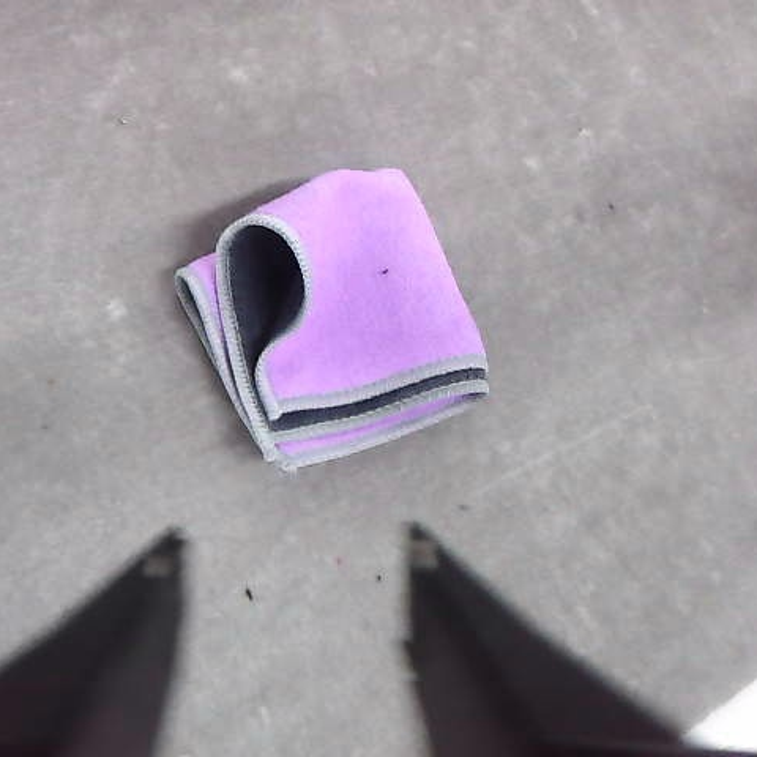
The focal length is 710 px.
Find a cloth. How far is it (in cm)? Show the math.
Pixel: (325, 306)
Edges: (277, 198), (387, 440)
Span in the image = sqrt((387 - 277)**2 + (440 - 198)**2) = 266 px
Real span ~ 12.0 cm
Distance from the camera = focal length * real span / span in the image = 710 * 12.0 / 266 = 32.0 cm
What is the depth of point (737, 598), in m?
0.382
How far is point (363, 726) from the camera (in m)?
0.310
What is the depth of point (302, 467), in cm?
33.1
